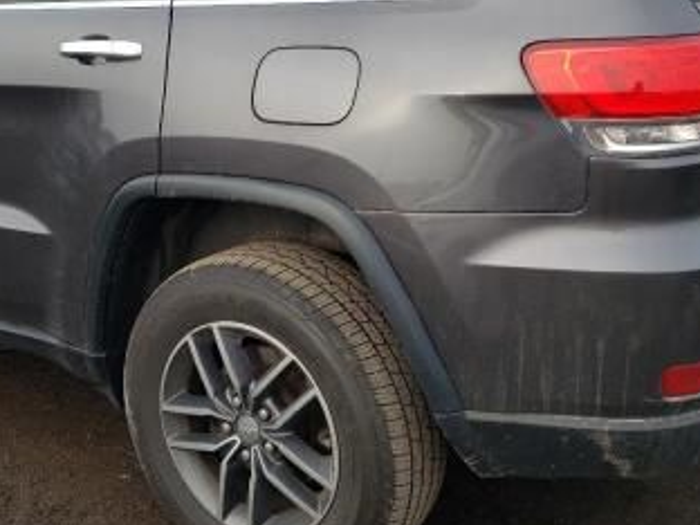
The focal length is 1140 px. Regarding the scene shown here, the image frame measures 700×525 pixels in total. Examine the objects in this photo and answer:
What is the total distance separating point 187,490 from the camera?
284 centimetres

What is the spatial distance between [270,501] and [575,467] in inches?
29.7

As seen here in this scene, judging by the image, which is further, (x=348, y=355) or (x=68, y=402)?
(x=68, y=402)

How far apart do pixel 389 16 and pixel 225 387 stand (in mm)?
975

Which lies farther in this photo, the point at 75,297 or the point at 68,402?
the point at 68,402

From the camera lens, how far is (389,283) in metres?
2.39

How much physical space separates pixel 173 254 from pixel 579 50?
1.24 meters

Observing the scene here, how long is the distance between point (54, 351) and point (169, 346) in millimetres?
500

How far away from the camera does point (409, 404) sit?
2.50m

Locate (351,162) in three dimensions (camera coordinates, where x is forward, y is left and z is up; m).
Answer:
(2.36, 0.00, 0.21)

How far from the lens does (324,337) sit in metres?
2.49

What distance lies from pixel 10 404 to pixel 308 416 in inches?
62.1

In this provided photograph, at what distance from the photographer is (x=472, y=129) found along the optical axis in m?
2.26

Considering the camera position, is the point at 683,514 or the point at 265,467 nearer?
the point at 265,467

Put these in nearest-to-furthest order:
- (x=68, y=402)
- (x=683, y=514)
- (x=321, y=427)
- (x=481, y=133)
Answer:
1. (x=481, y=133)
2. (x=321, y=427)
3. (x=683, y=514)
4. (x=68, y=402)

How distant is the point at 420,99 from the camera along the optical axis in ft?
7.52

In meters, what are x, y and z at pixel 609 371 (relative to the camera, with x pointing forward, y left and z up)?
(2.29, -0.50, -0.21)

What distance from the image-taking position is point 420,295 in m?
2.38

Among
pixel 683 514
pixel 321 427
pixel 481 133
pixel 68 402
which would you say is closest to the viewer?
pixel 481 133

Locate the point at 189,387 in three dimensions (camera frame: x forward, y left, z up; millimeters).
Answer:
(2822, 400, -310)

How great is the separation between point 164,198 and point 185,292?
0.23m

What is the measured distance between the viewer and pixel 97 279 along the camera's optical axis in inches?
113

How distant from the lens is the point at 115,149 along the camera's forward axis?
271 cm
